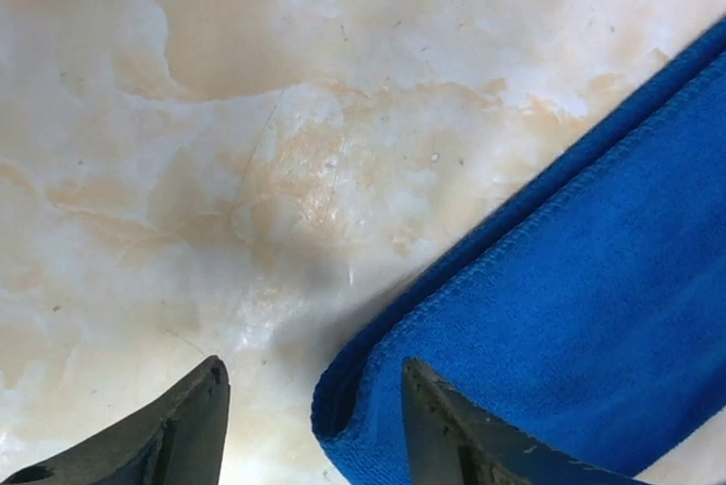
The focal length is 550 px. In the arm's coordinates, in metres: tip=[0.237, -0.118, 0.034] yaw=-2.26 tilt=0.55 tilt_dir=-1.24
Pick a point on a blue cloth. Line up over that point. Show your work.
Blue cloth: at (641, 281)
Spot straight below the gripper: (288, 331)
Gap right in the picture: about 0.132 m
Gap up in the picture: about 0.005 m
Picture right, in the arm's axes = (cos(yaw), sin(yaw)) = (cos(-2.26), sin(-2.26)) = (-0.636, -0.772)
Picture up, in the arm's axes = (-sin(yaw), cos(yaw)) = (0.772, -0.636)
Move = gap right * picture right + gap up * picture up = 0.132 * (-0.636, -0.772) + 0.005 * (0.772, -0.636) = (-0.080, -0.105) m
New position = tip + move = (0.237, -0.118) + (-0.080, -0.105) = (0.157, -0.223) m
Length of the move = sqrt((-0.080)^2 + (-0.105)^2) = 0.132 m
Lined up already (within 0.02 m)? 0.132 >= 0.02, so no
